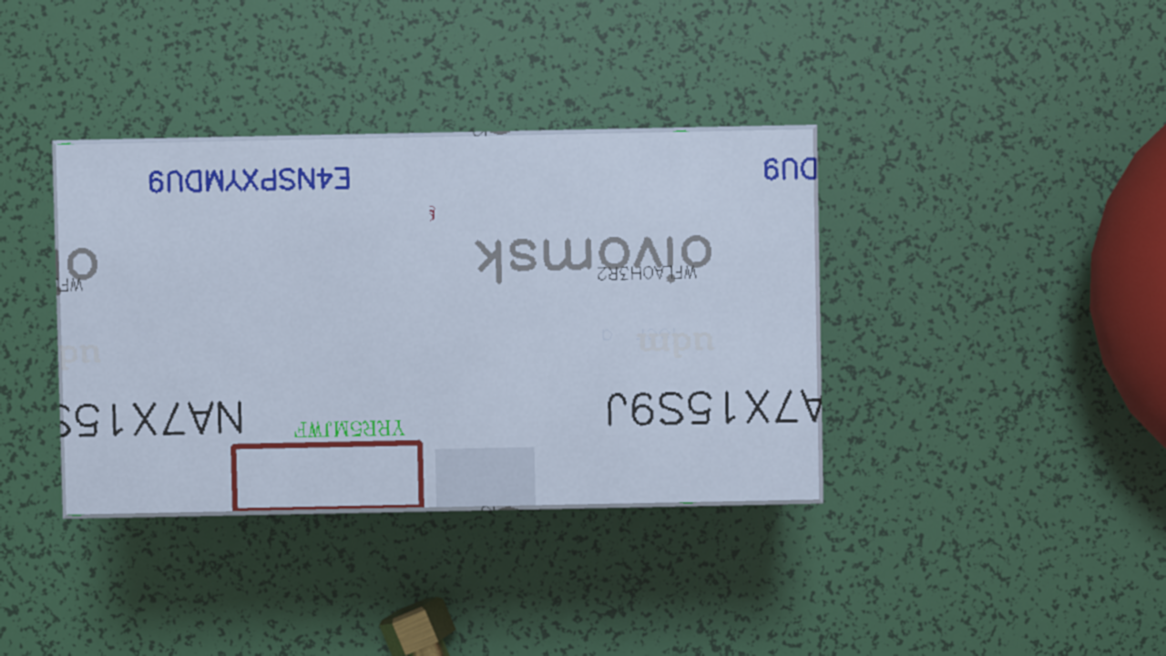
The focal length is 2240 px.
**Question:** Pick the farther one: the spot at (422,587) or the box seen at (438,322).
1) the box seen at (438,322)
2) the spot at (422,587)
**Answer:** 2

**Question:** what is distance of the spot at (197,381) to the camera
1) 79.8 cm
2) 335.8 cm
3) 38.9 cm
4) 163.7 cm
**Answer:** 3

**Question:** Camera-to-spot at (817,42) range?
1) 46.5 cm
2) 97.3 cm
**Answer:** 1

**Question:** Tell me the distance from the viewpoint to the spot at (209,497).
1) 26.1 cm
2) 39.0 cm
3) 58.2 cm
4) 87.0 cm
**Answer:** 2

